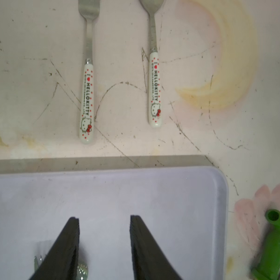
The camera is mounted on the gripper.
The photo places pixel column 157, row 252 at a depth of 0.071 m.
The photo places pixel column 80, row 219 at a depth of 0.173 m.
The photo places the white-handled fork at column 87, row 96 at a depth of 0.160 m.
The photo places pixel column 217, row 39 at a depth of 0.232 m.
The photo places pixel column 191, row 157 at a depth of 0.229 m.
The photo places pixel column 279, row 189 at a depth of 0.293 m.
The estimated depth of pixel column 265, row 39 from the camera is 0.263 m.
